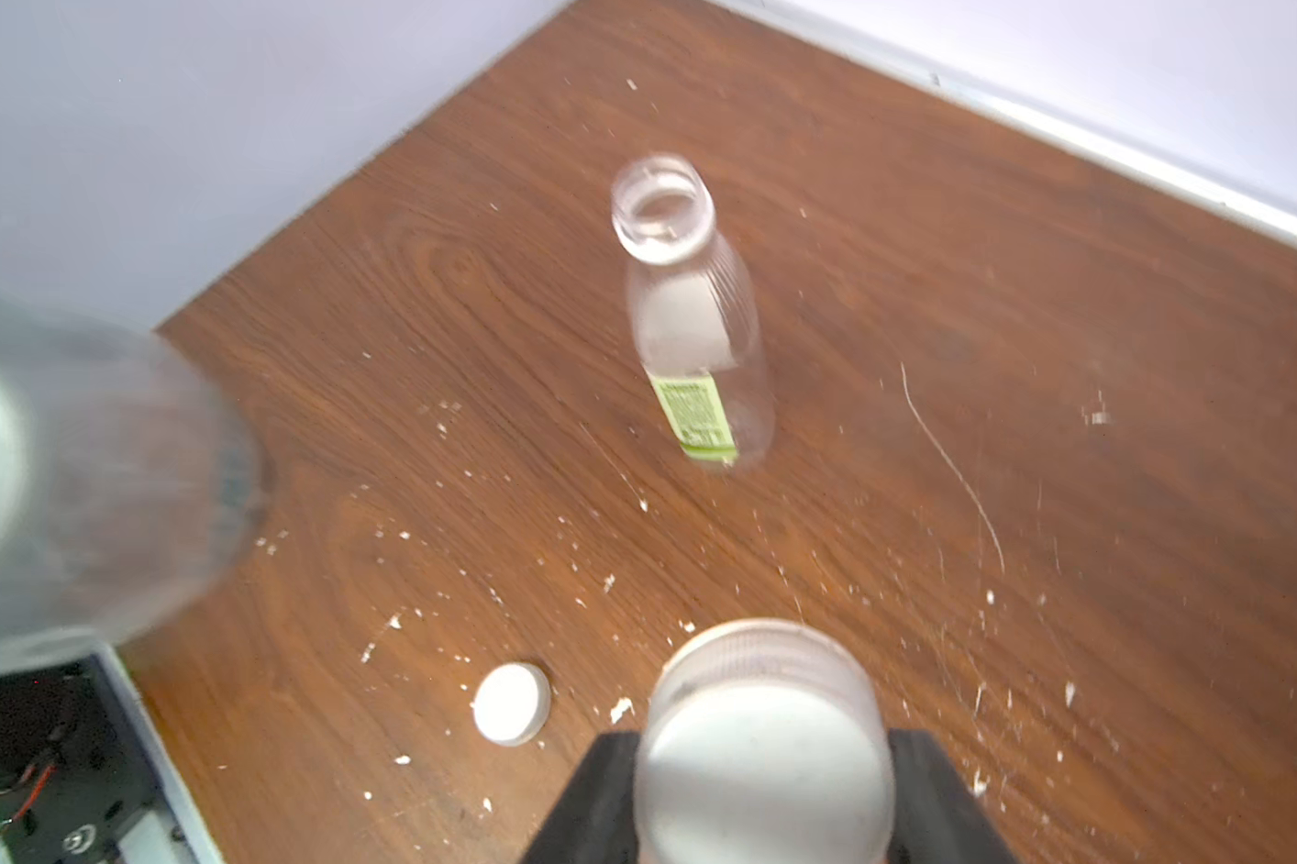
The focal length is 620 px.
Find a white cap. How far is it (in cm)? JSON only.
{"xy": [514, 696], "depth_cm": 35.1}
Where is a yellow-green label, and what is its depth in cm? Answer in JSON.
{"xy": [691, 402], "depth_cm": 32.7}
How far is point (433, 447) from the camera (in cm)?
44.2
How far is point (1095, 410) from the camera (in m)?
0.400
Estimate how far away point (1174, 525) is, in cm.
36.2
